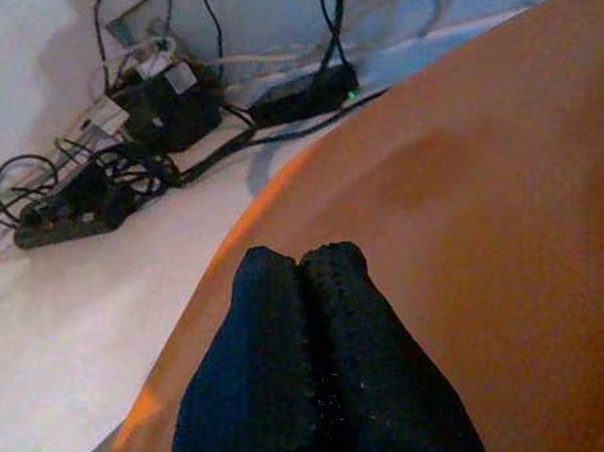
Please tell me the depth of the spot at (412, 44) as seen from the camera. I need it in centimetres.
That's 48.9cm.
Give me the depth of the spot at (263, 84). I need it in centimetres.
It's about 66.7cm away.
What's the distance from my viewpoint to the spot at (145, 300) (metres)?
About 0.387m.
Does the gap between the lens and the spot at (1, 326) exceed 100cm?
No
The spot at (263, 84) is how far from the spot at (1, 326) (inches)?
Approximately 16.2in.
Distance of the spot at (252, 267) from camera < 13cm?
Yes
